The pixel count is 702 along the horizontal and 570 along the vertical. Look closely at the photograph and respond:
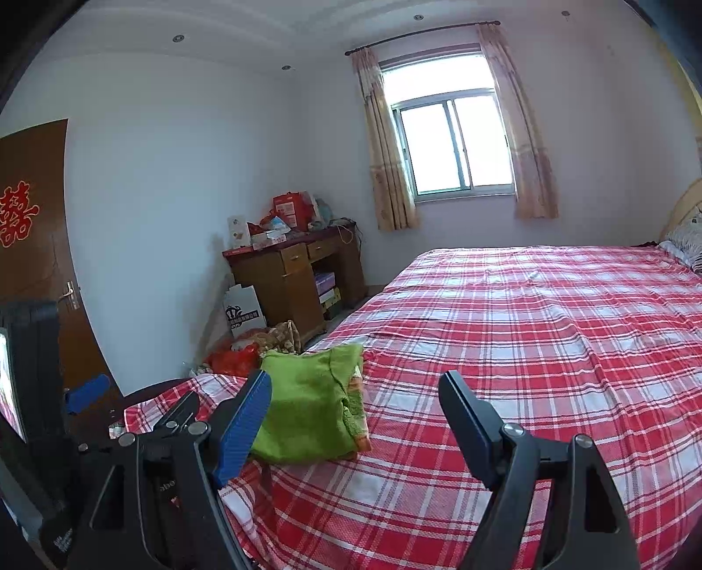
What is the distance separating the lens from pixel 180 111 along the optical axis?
1371 millimetres

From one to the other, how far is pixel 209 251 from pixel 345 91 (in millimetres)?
2046

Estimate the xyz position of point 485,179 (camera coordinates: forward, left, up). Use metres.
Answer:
(1.979, -1.152, 1.076)

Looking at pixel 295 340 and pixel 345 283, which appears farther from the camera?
pixel 345 283

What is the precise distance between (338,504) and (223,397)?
0.34 meters

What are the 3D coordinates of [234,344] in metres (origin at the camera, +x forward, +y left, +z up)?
(1.772, 0.843, -0.303)

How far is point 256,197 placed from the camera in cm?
217.5

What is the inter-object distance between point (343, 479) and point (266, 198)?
2.45m

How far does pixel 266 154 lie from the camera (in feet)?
7.31

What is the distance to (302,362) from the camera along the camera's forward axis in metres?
0.51

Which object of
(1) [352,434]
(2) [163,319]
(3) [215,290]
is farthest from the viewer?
(3) [215,290]

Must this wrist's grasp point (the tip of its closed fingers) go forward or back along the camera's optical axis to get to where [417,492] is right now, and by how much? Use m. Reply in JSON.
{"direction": "forward", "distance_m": 0.124}

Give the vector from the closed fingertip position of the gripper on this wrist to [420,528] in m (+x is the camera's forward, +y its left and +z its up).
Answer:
(0.079, -0.071, -0.208)

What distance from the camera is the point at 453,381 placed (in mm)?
112

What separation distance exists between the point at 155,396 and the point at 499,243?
8.054 ft

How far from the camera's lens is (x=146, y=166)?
4.120ft

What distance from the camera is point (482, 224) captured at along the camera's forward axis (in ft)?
6.81

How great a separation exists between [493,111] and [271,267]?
230.4 cm

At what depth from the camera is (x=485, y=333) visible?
0.56 metres

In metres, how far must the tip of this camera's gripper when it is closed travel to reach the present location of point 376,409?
0.31

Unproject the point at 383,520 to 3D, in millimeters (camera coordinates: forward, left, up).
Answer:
(230, -34, -247)

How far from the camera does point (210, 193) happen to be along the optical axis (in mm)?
1767

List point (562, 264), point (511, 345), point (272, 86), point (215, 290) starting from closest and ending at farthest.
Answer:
point (511, 345)
point (562, 264)
point (215, 290)
point (272, 86)

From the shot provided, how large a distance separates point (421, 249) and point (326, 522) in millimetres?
2381

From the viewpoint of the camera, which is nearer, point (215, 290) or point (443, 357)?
point (443, 357)

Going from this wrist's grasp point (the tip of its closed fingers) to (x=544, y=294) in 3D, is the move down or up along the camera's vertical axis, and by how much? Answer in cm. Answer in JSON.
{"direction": "up", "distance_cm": 5.8}

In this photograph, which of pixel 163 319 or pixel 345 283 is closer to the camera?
pixel 163 319
